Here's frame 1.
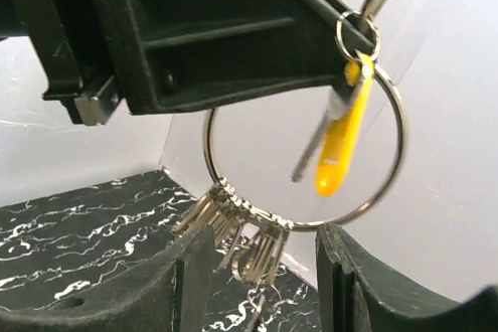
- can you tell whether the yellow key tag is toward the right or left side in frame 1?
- Right
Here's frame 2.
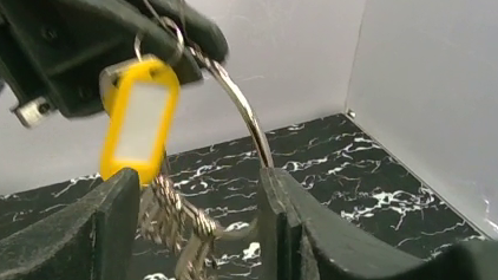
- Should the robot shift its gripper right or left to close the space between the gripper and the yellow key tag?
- Left
